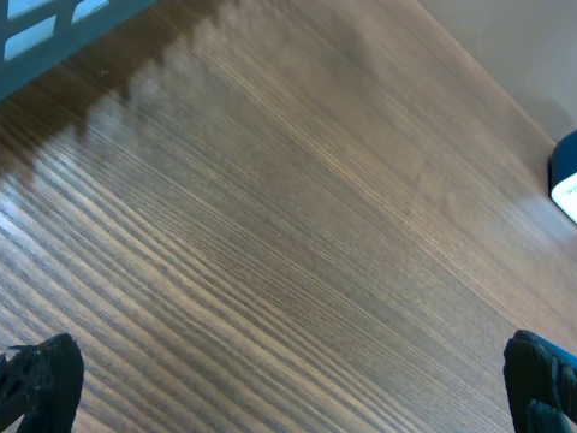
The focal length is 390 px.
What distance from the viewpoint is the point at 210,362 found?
0.19 metres

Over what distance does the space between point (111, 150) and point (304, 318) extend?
14.2 centimetres

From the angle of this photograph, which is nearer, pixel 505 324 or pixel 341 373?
pixel 341 373

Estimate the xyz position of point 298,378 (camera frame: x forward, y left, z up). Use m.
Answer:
(0.212, -0.006, -0.088)

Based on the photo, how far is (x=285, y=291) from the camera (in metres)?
0.23

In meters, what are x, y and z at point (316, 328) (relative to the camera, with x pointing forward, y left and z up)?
(0.231, -0.017, -0.067)

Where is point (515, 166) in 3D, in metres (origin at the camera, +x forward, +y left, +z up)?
(0.468, -0.279, 0.061)

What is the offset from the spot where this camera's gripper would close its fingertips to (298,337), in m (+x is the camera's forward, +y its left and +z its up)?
(0.128, -0.003, -0.035)

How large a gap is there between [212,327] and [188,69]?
6.70 inches

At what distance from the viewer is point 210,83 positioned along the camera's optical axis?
0.27m

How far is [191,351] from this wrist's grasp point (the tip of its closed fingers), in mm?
112

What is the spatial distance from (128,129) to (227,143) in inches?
2.37

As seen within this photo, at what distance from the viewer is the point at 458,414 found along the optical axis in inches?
10.16

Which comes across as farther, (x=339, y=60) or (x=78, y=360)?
(x=339, y=60)

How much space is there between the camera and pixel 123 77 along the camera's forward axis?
23.5cm

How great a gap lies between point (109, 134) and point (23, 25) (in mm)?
71

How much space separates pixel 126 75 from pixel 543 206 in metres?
0.47

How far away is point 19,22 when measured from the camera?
14.7cm

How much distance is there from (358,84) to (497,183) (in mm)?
198

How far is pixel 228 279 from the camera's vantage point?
21.6 centimetres

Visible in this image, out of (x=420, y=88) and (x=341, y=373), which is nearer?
(x=341, y=373)

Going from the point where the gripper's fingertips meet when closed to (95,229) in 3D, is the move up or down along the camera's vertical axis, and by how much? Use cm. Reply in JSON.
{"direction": "up", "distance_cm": 2.8}

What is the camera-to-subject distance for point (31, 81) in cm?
20.5

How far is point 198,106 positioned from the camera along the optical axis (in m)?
0.26

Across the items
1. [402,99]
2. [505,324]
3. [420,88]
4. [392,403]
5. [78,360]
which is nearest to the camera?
[78,360]

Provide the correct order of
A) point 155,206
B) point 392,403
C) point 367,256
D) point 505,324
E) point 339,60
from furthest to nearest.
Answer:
point 339,60 → point 505,324 → point 367,256 → point 392,403 → point 155,206

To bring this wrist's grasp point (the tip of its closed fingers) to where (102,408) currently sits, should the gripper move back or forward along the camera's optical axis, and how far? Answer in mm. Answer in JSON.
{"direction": "forward", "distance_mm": 67}
